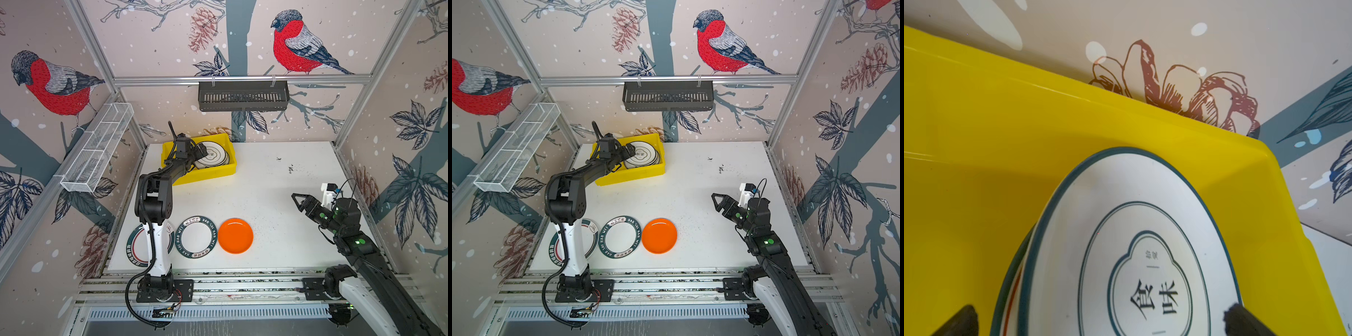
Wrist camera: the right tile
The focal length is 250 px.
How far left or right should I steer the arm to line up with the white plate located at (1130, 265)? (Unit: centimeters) It's 1.9 cm to the right.
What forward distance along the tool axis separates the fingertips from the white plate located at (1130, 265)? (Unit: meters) Close to 0.046 m.
